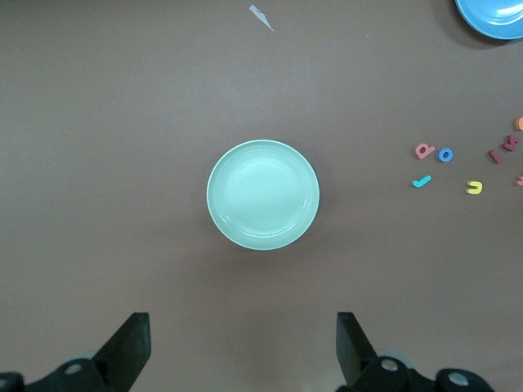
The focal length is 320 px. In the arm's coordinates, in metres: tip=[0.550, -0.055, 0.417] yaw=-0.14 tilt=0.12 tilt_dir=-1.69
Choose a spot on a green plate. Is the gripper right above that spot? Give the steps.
Green plate: at (262, 187)
Spot straight below the gripper: (257, 185)
Gap right in the image ≈ 0.009 m
Gap up in the image ≈ -0.003 m
Image right, in the arm's axes = (cos(yaw), sin(yaw)) = (cos(-0.14), sin(-0.14)) = (0.990, -0.140)
Image up, in the arm's axes = (-sin(yaw), cos(yaw)) = (0.140, 0.990)
Move = gap right × image right + gap up × image up = 0.009 × (0.990, -0.140) + (-0.003) × (0.140, 0.990) = (0.008, -0.004) m
Target = tip + move = (0.550, -0.055) + (0.008, -0.004) = (0.558, -0.059) m
Length of the move = √(0.008² + (-0.004)²) = 0.009 m
Lined up (within 0.02 m)? 0.009 < 0.02, so yes
